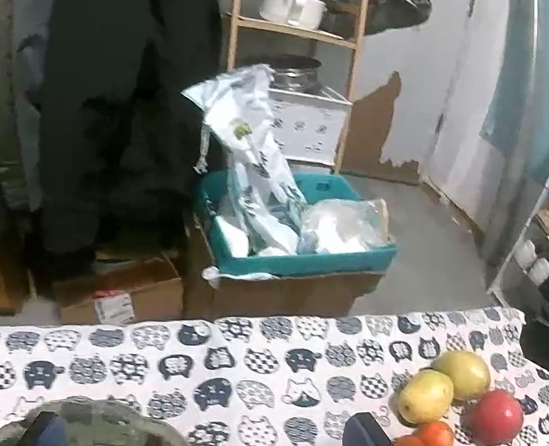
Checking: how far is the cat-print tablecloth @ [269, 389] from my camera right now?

15.1 in

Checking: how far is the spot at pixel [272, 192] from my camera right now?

26.4 in

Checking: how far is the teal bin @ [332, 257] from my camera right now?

26.1 in

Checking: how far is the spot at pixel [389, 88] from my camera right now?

68.2 in

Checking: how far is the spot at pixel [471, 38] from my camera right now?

63.3 in

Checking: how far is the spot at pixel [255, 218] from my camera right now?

26.9 in

